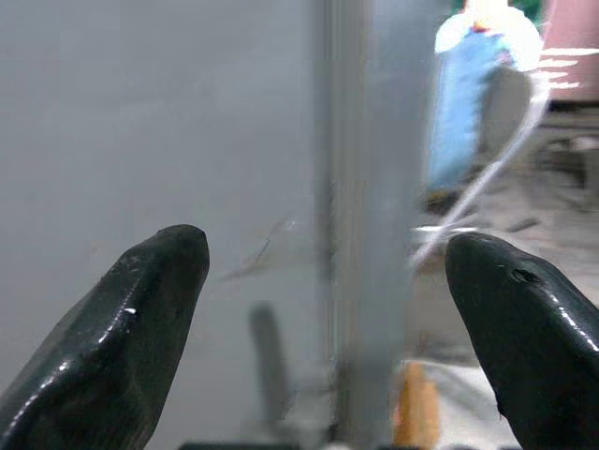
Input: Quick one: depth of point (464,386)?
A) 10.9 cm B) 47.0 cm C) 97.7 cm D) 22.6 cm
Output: C) 97.7 cm
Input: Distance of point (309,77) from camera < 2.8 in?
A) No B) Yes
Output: A) No
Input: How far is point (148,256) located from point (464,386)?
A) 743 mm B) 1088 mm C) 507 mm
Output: B) 1088 mm
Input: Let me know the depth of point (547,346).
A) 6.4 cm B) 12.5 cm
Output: A) 6.4 cm
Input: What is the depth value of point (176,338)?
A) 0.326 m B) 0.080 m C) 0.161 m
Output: B) 0.080 m
